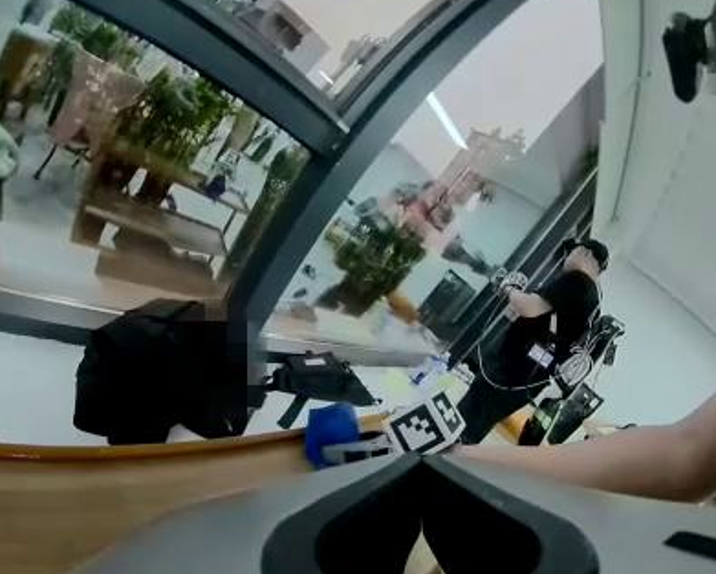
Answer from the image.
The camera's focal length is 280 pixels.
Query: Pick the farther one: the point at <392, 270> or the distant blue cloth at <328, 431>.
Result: The point at <392, 270>
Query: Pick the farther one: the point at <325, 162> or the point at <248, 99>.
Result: The point at <325, 162>
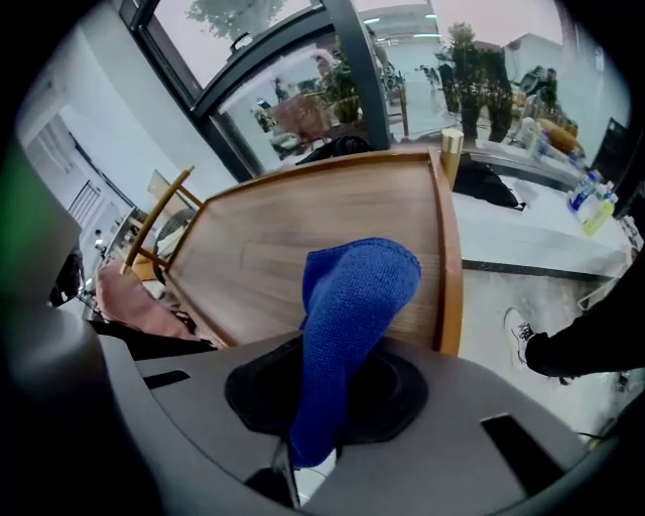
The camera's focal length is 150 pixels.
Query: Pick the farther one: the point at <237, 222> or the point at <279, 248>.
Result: The point at <237, 222>
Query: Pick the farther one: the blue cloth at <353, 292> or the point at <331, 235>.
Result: The point at <331, 235>
